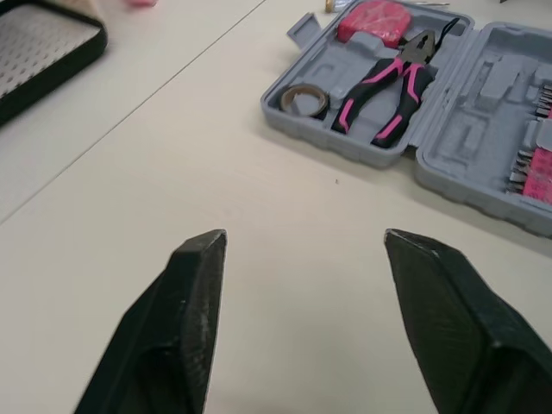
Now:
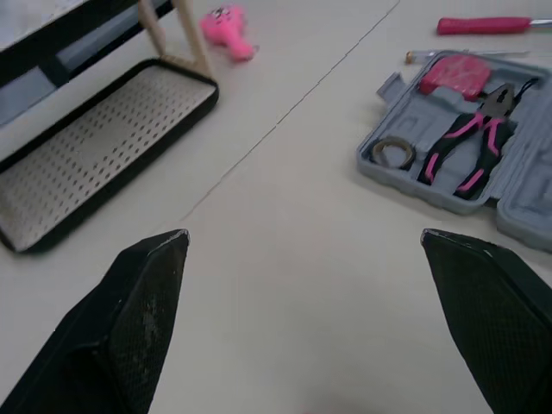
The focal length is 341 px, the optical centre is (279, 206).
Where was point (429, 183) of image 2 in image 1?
[344, 131]
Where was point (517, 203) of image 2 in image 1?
[437, 151]
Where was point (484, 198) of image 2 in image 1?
[402, 146]
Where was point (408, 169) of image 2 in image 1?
[322, 119]
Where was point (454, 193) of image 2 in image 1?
[371, 142]
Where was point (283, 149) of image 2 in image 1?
[181, 101]
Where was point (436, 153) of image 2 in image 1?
[351, 100]
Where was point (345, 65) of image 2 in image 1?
[259, 13]
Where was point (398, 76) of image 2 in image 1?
[311, 16]
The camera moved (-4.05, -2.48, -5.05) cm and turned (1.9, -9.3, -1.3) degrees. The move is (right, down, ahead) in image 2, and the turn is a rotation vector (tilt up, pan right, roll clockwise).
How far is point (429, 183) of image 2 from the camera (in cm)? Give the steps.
Same point in image 1: (344, 131)
Lens distortion: small
With the camera's turn undone = (344, 131) rotated by (-1.9, 9.3, 1.3) degrees = (405, 142)
Shift in y = 142 - 183 = -41 px
Pixels from centre = 142 - 206 = -64 px
Depth = (focal length * move down - pixels from centre * move ahead) / shift = (341 * (-2.48) - (-64) * (-5.05)) / (-41) = (-845.68 - 323.2) / (-41) = -1168.88 / (-41) = 28.5 cm
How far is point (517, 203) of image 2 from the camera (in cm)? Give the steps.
Same point in image 1: (437, 151)
Lens distortion: small
With the camera's turn undone = (437, 151) rotated by (-1.9, 9.3, 1.3) degrees = (511, 162)
Shift in y = 162 - 203 = -41 px
Pixels from centre = 162 - 206 = -44 px
Depth = (focal length * move down - pixels from centre * move ahead) / shift = (341 * (-2.48) - (-44) * (-5.05)) / (-41) = (-845.68 - 222.2) / (-41) = -1067.88 / (-41) = 26.0 cm
